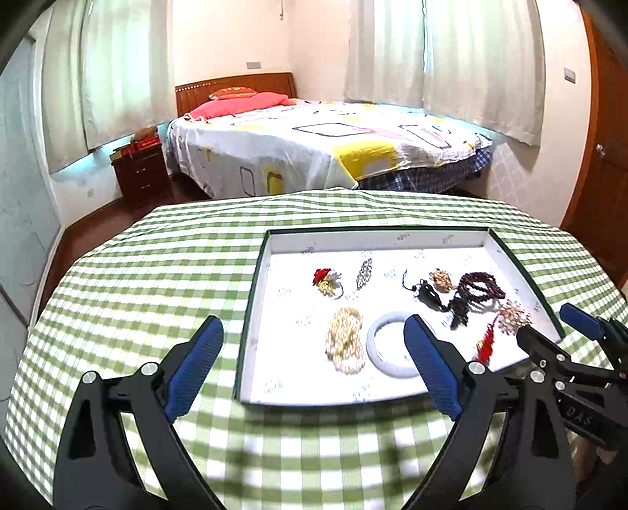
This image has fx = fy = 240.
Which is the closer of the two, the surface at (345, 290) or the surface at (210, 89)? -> The surface at (345, 290)
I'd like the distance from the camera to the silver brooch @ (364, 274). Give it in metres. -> About 0.281 m
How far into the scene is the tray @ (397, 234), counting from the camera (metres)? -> About 0.305 m
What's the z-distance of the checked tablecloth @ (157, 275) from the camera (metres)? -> About 0.287 m
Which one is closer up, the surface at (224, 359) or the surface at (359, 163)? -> The surface at (224, 359)
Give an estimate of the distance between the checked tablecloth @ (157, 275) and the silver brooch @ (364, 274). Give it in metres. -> About 0.279 m
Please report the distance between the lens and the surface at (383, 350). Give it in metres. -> About 0.201 m
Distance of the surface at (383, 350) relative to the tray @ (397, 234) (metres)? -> About 0.160 m
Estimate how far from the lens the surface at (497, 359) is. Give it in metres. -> About 0.173 m
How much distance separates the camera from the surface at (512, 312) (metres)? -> About 0.197 m
